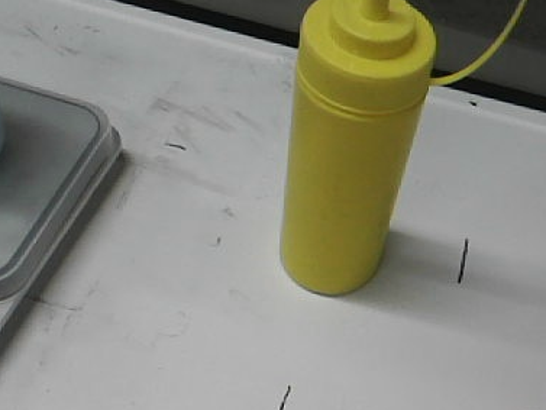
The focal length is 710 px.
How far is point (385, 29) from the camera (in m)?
0.305
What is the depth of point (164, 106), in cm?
50.9
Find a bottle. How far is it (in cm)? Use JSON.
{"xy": [367, 48], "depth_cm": 30.3}
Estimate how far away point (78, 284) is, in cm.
41.8
